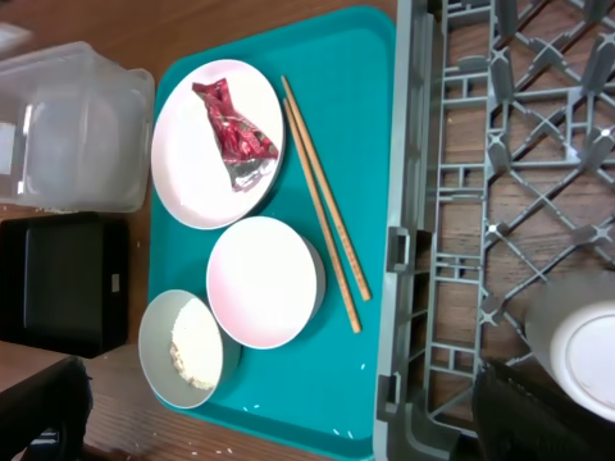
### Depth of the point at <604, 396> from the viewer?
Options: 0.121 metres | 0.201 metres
0.201 metres

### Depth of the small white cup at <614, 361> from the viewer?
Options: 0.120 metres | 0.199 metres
0.199 metres

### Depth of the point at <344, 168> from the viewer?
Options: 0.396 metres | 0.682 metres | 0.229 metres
0.396 metres

